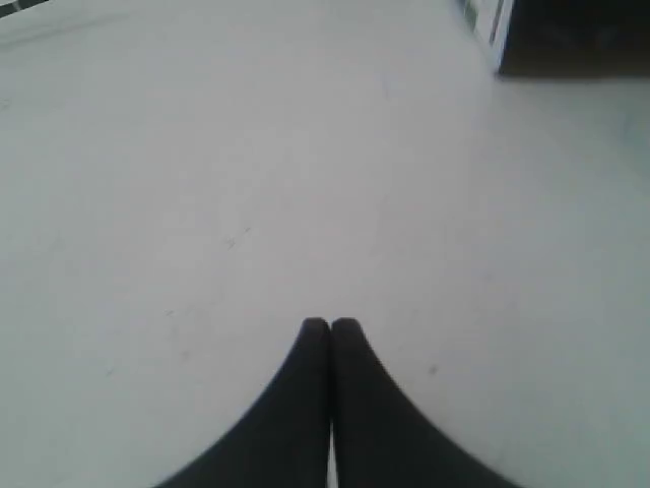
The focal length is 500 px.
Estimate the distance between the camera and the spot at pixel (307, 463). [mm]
roughly 64mm
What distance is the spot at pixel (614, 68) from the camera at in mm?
roughly 480mm
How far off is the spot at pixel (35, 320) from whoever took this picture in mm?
roughly 251mm
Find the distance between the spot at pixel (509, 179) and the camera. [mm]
roughly 361mm
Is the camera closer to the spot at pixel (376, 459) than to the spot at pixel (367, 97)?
yes
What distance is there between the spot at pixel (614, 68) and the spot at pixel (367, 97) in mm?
roughly 244mm
